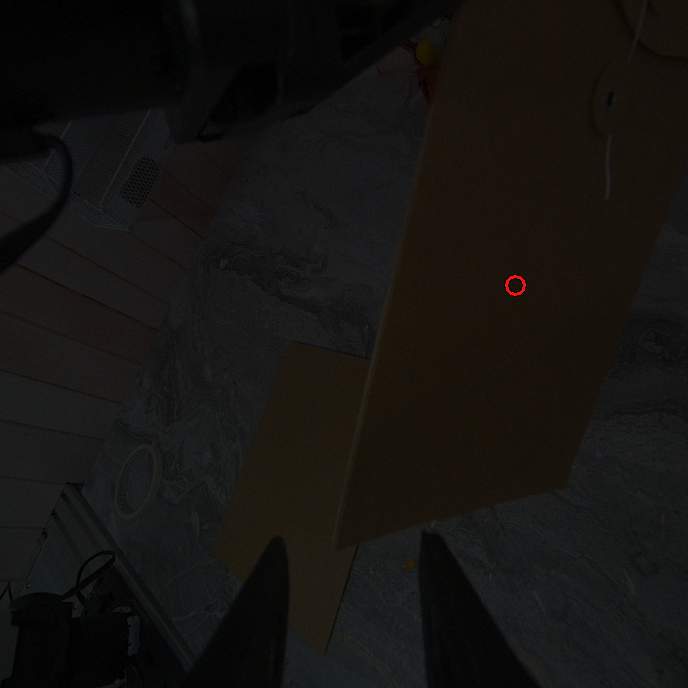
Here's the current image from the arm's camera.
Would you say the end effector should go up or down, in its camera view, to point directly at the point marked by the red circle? Up
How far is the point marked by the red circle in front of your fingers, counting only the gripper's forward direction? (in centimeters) 6.4 cm
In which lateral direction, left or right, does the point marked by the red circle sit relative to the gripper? Right
